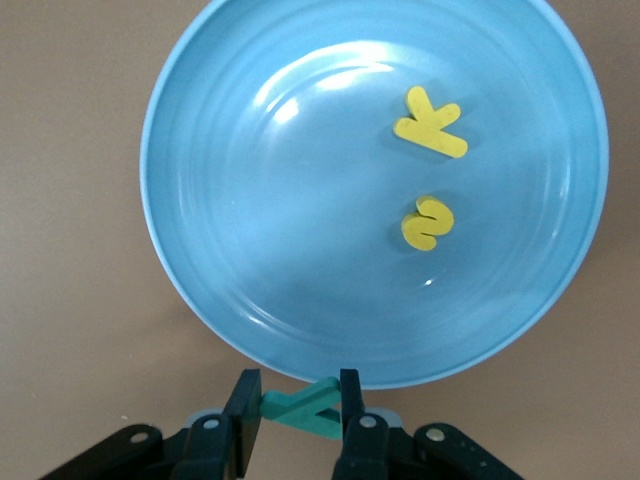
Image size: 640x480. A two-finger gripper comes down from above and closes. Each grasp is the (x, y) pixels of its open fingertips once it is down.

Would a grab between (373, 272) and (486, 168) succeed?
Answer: Yes

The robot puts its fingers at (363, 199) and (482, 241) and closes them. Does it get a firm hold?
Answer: No

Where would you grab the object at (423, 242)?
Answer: [[395, 262], [457, 176]]

